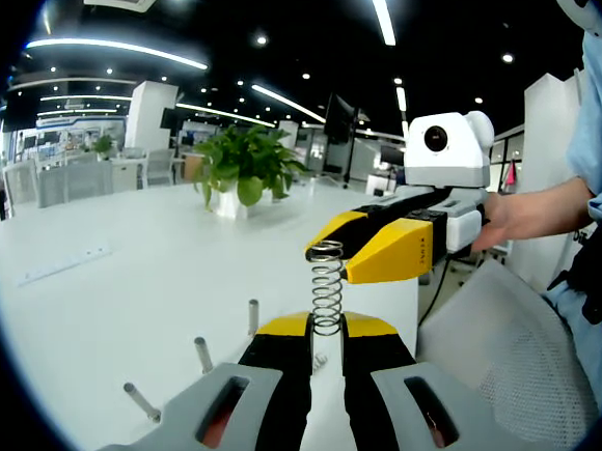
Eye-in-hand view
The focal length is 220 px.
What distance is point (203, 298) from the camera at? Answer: roughly 30.4 centimetres
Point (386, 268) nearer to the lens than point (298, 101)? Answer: yep
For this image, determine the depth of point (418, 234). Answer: roughly 8.9 centimetres
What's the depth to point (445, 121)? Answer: roughly 13.5 centimetres
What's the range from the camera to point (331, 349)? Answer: roughly 24.5 centimetres
